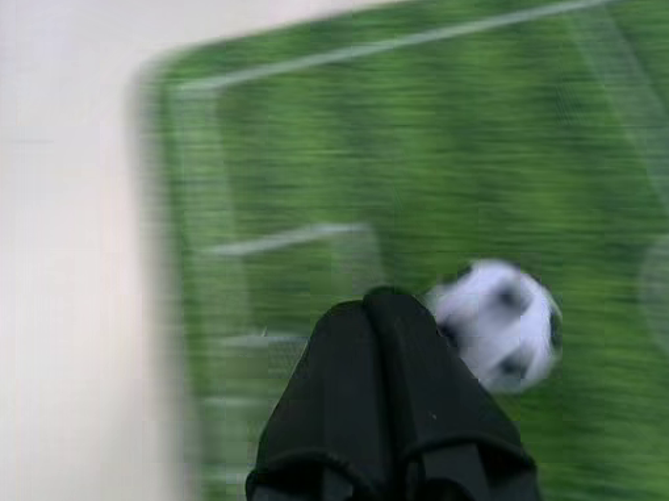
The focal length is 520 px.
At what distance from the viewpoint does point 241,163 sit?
0.133 meters

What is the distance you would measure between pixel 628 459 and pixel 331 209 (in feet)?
0.273

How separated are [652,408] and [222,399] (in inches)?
3.58

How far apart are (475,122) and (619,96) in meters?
0.038

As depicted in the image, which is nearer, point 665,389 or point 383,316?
point 383,316

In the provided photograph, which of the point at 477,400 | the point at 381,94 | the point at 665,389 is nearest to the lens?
the point at 477,400

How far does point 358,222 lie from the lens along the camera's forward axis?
0.406 feet

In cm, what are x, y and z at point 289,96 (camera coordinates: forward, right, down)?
(13.9, -1.2, -4.1)

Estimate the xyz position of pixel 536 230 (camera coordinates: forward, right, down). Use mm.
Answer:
(120, 47, -5)

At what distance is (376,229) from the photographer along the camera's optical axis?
123 mm

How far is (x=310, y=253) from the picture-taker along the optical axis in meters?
0.122

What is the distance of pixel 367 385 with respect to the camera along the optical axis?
6.8 cm

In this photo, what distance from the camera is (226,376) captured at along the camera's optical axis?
0.114m

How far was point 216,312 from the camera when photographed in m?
0.120

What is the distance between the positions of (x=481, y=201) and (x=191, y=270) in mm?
71

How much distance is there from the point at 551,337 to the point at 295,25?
0.361 ft

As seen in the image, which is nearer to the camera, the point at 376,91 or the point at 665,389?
the point at 665,389

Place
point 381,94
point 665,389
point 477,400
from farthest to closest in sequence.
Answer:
point 381,94, point 665,389, point 477,400

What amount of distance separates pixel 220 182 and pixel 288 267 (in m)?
0.029

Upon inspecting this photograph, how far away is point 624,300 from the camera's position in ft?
0.370

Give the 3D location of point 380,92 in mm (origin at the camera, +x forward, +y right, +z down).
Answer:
(137, 12, -41)

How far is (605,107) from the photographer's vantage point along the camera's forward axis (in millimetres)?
132

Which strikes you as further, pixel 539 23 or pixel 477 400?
pixel 539 23
